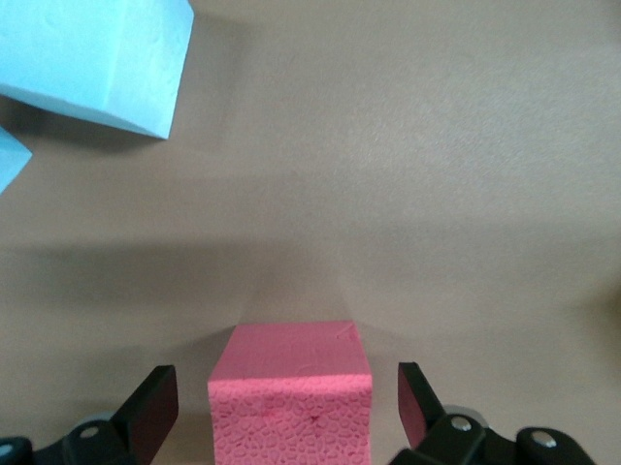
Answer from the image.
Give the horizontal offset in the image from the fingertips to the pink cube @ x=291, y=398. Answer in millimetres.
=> 3 right
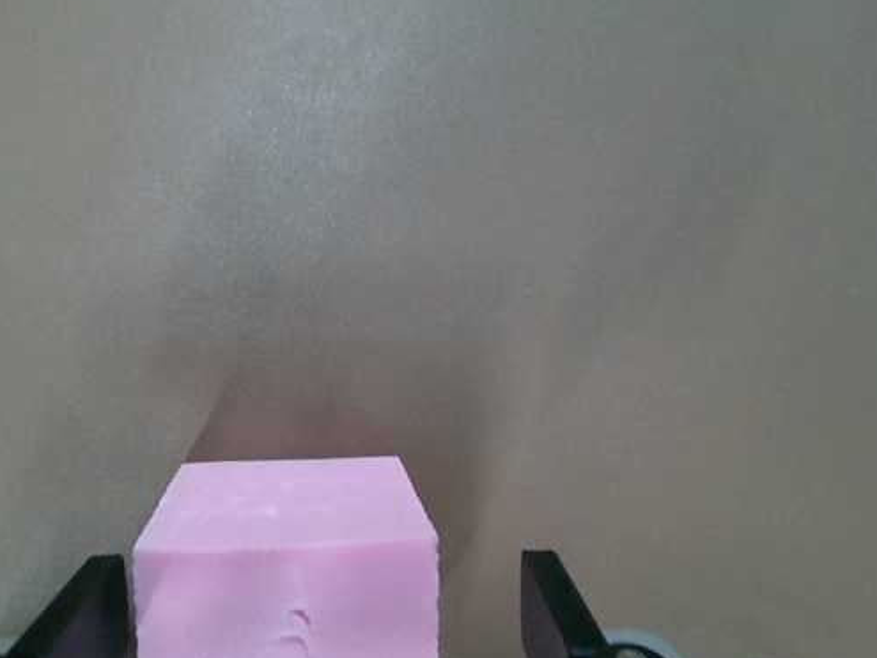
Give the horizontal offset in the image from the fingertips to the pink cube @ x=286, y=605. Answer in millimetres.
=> 7 left
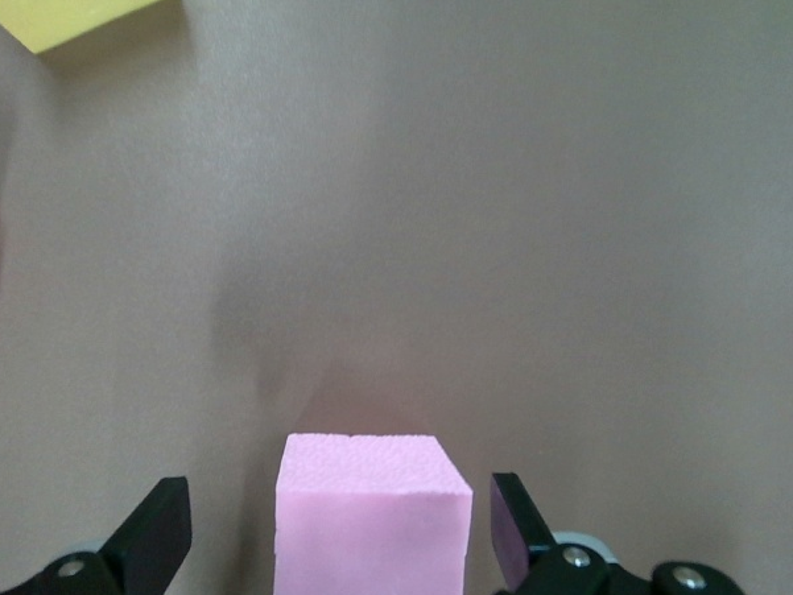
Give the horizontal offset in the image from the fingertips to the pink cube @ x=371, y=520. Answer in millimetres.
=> 10 right
